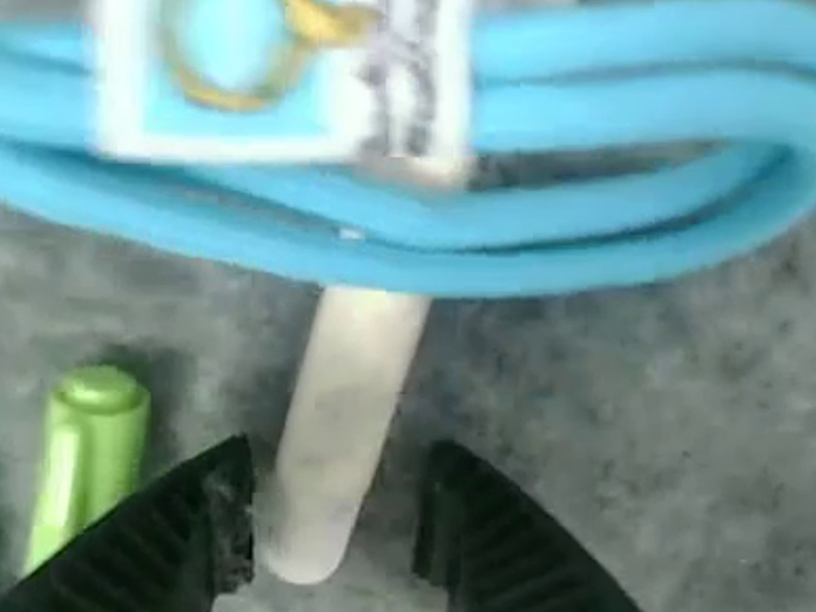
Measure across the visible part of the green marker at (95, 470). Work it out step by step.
Real size ≈ 1.2 cm
Endpoints: (39, 463), (139, 476)
Size in pixels = √((139 − 39)² + (476 − 463)²) = 101 px
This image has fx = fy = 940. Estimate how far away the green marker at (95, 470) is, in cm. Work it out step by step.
Depth = focal length × real size / size in pixels = 940 × 1.2 / 101 = 11.2 cm
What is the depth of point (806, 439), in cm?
12.5
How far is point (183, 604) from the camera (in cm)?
10.3
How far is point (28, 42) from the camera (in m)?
0.091
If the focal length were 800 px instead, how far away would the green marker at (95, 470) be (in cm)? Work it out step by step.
Depth = focal length × real size / size in pixels = 800 × 1.2 / 101 = 9.5 cm
